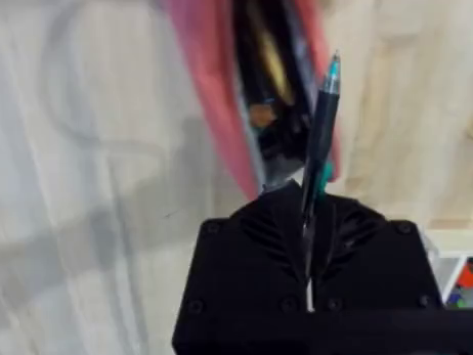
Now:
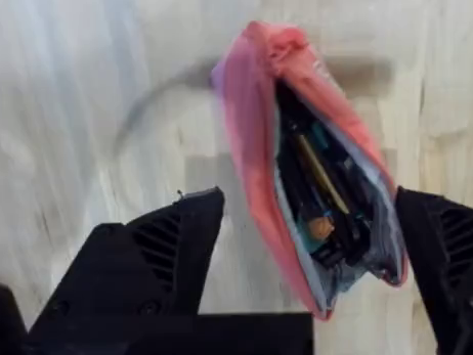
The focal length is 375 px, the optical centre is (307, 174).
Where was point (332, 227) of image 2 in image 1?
[273, 116]
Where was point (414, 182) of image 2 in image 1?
[359, 83]
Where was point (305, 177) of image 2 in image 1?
[250, 56]
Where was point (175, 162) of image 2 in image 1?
[98, 21]
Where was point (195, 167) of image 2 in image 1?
[122, 31]
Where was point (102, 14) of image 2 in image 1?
out of view
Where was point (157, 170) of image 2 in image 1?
[74, 28]
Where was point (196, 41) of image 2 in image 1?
out of view
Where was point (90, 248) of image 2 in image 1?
on the gripper
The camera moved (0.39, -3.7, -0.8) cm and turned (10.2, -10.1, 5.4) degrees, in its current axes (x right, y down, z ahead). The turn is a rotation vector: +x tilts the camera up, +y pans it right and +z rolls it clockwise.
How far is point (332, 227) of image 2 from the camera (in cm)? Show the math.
In image 1: (273, 116)
Lens distortion: small
Corrected for the turn = (273, 116) rotated by (-10.2, 10.1, -5.4) degrees = (337, 184)
Shift in y = 184 - 227 = -43 px
Pixels from centre = 184 - 174 = 10 px
Depth = (focal length * move down - pixels from centre * move ahead) / shift = (375 * (-3.7) - 10 * (-0.8)) / (-43) = (-1387.5 - (-8)) / (-43) = -1379.5 / (-43) = 32.1 cm
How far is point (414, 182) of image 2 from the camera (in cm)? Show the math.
In image 1: (359, 83)
Lens distortion: small
Corrected for the turn = (359, 83) rotated by (-10.2, 10.1, -5.4) degrees = (420, 142)
Shift in y = 142 - 182 = -40 px
Pixels from centre = 142 - 174 = -32 px
Depth = (focal length * move down - pixels from centre * move ahead) / shift = (375 * (-3.7) - (-32) * (-0.8)) / (-40) = (-1387.5 - 25.6) / (-40) = -1413.1 / (-40) = 35.3 cm
